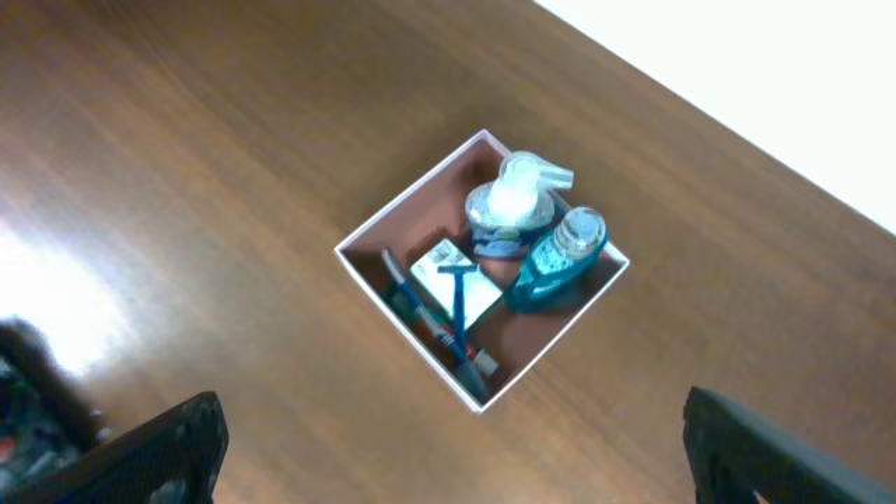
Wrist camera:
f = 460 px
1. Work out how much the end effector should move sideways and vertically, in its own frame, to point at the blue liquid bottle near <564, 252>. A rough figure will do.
Right: 9 centimeters / down: 8 centimeters
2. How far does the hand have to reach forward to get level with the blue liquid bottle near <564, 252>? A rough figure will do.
25 centimeters
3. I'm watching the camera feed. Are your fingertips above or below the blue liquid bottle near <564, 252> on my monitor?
Below
